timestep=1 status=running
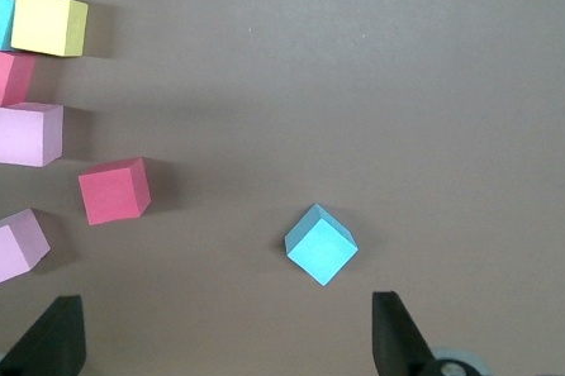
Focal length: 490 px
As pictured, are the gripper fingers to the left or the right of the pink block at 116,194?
right
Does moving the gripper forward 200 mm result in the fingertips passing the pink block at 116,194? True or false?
false
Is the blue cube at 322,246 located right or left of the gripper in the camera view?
right
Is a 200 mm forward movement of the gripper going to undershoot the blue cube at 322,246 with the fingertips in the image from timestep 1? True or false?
true
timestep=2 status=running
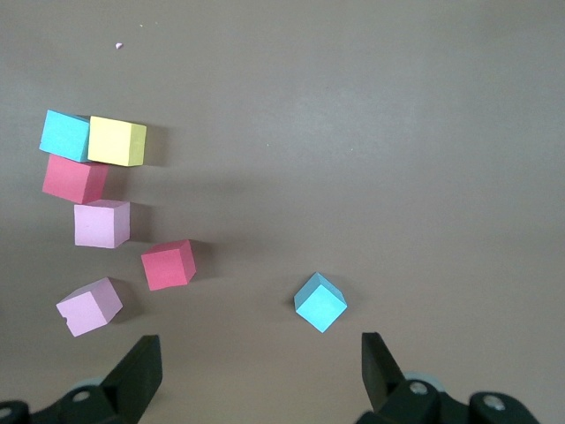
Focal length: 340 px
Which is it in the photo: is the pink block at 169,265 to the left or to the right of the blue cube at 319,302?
left
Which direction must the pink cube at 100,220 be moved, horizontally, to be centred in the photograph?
right
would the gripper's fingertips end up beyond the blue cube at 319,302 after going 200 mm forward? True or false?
false
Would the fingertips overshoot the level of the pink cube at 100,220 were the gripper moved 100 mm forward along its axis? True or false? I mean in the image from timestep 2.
false
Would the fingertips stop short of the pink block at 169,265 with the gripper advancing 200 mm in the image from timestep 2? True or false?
true
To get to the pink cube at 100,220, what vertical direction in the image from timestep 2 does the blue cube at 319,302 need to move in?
up
